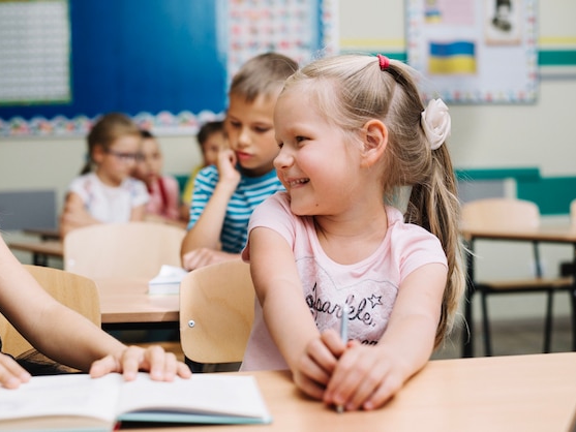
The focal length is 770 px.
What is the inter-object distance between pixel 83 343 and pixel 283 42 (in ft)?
11.6

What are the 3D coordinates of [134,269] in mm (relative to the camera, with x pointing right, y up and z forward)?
(-490, -171, 2474)

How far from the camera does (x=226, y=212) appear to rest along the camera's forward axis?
90.0 inches

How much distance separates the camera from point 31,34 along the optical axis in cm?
419

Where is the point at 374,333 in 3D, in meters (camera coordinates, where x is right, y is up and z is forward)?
(0.13, -0.18, 1.20)

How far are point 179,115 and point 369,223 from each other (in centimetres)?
317

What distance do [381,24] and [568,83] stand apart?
1.24 m

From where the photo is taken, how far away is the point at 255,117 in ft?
6.64

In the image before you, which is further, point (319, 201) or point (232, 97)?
point (232, 97)

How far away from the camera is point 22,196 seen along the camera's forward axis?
14.1 ft

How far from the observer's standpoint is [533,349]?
4.00 metres

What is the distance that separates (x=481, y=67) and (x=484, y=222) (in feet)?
3.79

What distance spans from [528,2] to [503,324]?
1.94 meters

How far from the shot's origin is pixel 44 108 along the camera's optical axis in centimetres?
424

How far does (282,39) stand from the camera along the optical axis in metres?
4.41

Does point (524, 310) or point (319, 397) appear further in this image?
point (524, 310)

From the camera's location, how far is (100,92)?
4.24m

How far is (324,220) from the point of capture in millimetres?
1301

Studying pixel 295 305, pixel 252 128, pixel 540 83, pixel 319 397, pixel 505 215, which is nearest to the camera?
pixel 319 397

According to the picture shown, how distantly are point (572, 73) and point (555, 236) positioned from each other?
6.46 feet

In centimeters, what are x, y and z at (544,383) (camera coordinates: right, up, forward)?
(29, -19, 88)

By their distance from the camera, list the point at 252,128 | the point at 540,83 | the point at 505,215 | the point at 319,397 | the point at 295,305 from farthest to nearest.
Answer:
the point at 540,83 → the point at 505,215 → the point at 252,128 → the point at 295,305 → the point at 319,397
